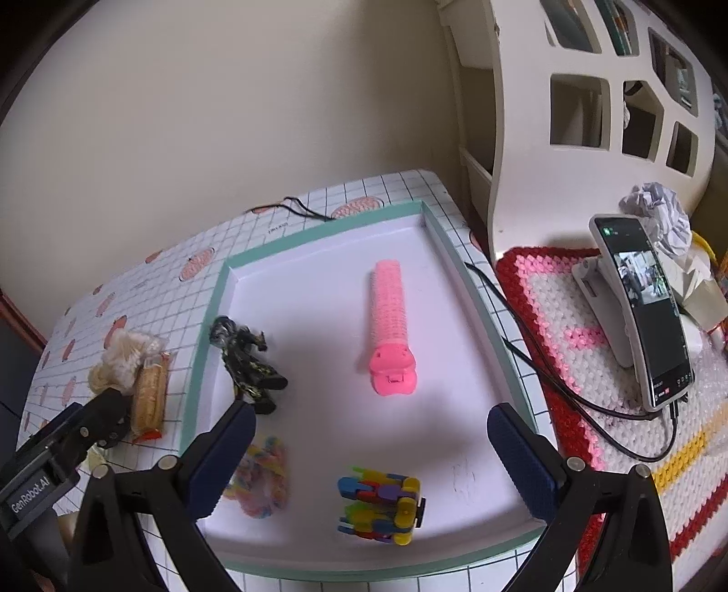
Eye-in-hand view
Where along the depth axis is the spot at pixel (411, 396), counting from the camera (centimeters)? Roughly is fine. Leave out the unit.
18
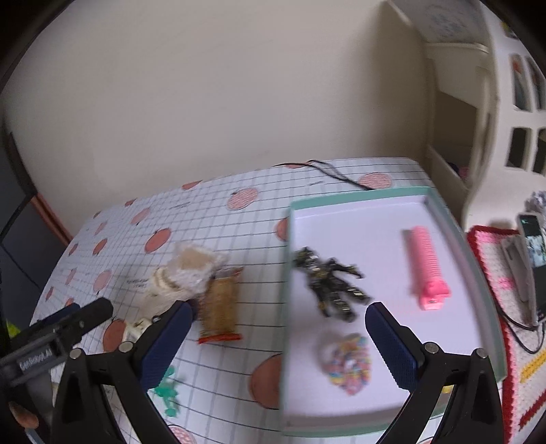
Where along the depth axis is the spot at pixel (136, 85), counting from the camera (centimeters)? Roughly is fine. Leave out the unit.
37
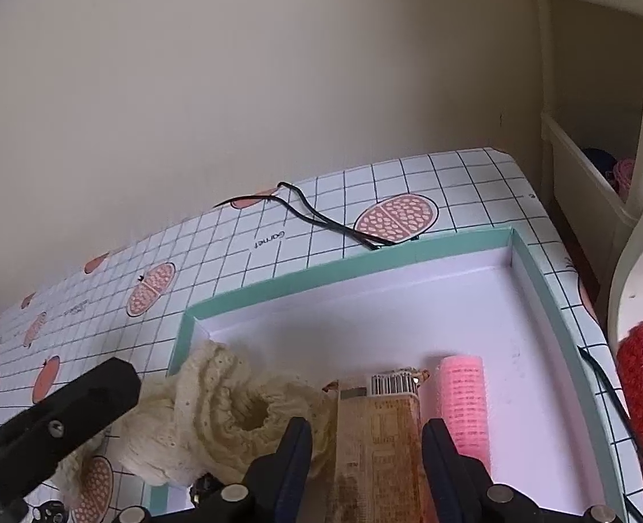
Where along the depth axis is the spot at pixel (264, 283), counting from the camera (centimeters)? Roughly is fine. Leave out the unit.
23
